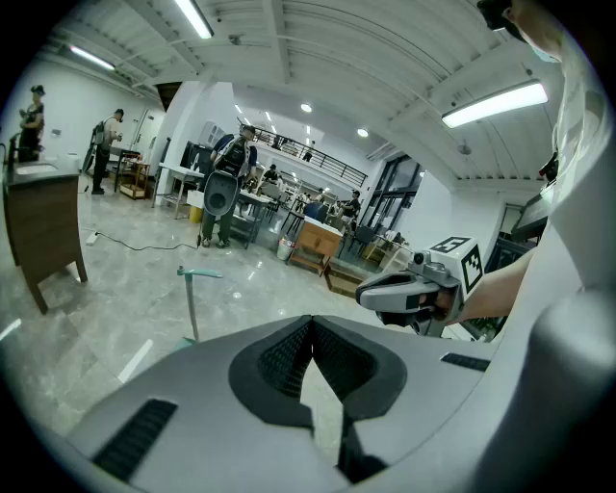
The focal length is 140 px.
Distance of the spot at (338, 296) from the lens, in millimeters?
1970 mm.

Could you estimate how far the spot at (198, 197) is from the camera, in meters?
1.906 m.

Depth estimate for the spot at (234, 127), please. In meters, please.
3.923 m.

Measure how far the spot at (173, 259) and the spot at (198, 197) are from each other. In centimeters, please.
122.9 cm.

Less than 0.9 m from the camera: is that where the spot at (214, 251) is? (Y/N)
N.

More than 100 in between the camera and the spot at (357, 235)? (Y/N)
Y.

